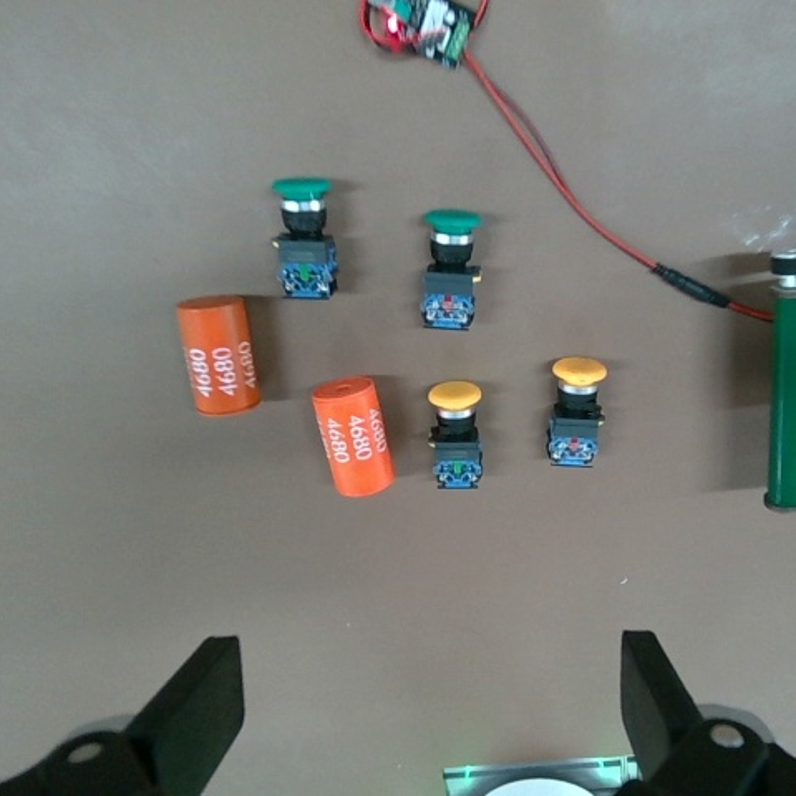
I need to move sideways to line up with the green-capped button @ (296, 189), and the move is 10.7 centimetres left.
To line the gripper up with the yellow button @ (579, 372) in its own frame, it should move 8.4 centimetres right and 5.9 centimetres up.
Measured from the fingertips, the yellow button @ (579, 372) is 31.9 centimetres away.
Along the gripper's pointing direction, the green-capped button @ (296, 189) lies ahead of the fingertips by 26.7 centimetres.
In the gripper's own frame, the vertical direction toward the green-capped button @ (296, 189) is up.
